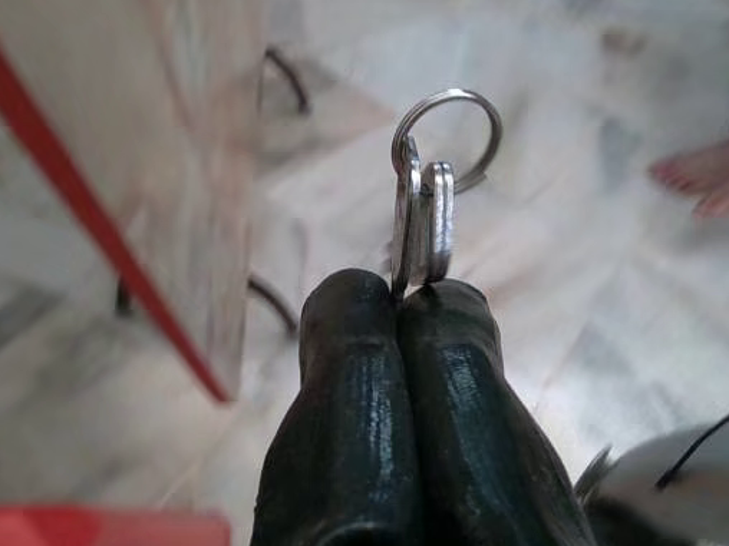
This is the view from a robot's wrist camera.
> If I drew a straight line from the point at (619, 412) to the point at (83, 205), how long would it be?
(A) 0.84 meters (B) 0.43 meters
A
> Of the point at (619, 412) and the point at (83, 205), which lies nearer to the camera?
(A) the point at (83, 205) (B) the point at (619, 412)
A
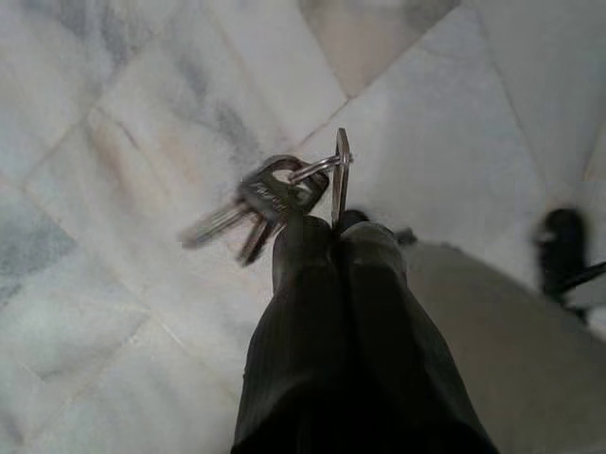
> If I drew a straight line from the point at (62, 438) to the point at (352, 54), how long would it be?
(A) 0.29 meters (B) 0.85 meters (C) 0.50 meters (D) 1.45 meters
B
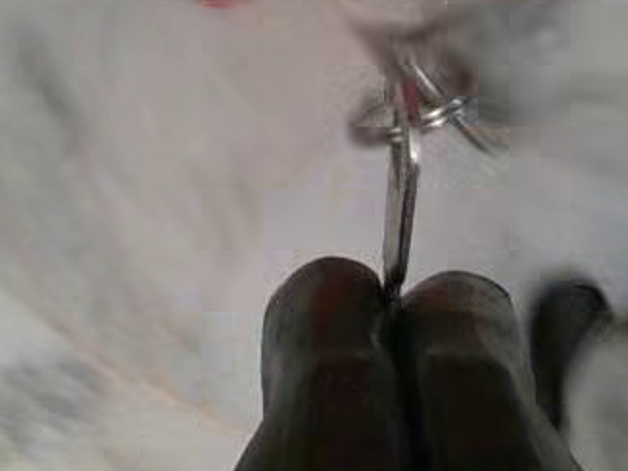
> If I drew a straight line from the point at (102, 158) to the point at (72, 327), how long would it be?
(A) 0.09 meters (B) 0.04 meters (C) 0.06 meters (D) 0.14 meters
D
